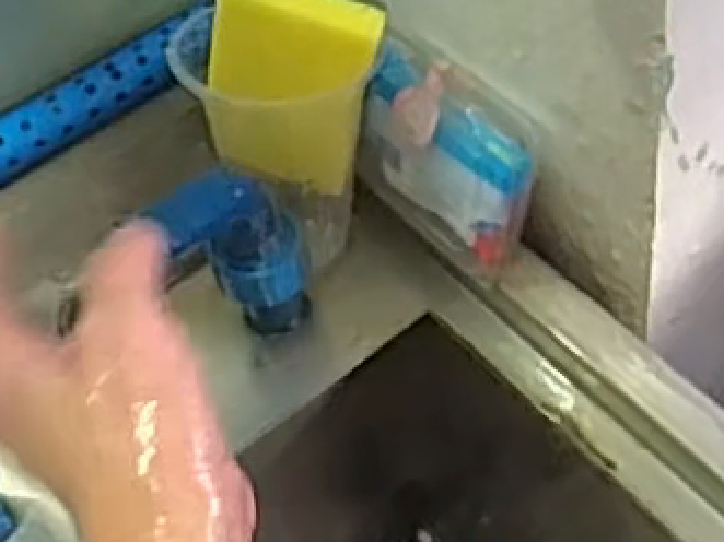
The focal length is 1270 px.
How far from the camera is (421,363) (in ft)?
2.381

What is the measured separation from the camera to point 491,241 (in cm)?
59.9

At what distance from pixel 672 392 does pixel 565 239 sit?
0.325 feet

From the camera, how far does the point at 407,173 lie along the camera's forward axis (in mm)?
621

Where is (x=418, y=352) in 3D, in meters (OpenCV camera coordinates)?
(0.034, 0.046, 0.725)

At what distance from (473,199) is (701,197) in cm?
10.6

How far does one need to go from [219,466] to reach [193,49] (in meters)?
0.272

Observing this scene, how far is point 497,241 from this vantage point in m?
0.597

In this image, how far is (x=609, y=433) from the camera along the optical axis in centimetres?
58.1

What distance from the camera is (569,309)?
23.34 inches

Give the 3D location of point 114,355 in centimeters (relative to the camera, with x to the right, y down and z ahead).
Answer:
(-6.7, 2.3, 36.8)

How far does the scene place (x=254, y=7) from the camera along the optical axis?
1.855 feet

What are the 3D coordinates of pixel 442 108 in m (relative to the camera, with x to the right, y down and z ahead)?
(0.039, -0.075, 0.588)

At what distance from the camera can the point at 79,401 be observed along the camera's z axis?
0.372m

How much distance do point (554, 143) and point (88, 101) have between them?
0.224m

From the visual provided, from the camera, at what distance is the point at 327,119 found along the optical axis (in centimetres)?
59.3
